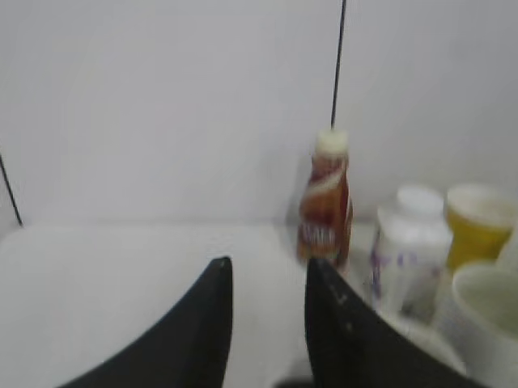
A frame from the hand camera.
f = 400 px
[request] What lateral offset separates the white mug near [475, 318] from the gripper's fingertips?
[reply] About 0.143 m to the right, I think.
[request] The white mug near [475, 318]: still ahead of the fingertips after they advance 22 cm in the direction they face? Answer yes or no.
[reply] No.
